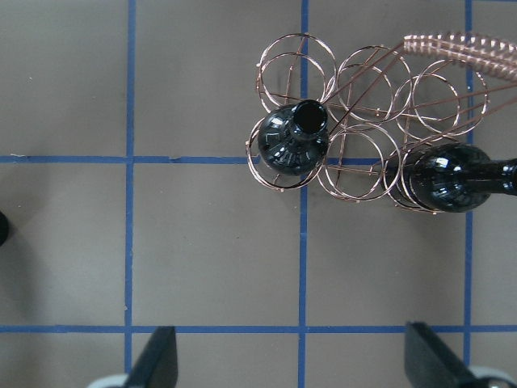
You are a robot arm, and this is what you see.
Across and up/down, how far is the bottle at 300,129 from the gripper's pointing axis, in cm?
1.7 centimetres right, 9.5 centimetres up
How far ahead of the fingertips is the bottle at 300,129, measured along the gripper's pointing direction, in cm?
12.3 centimetres
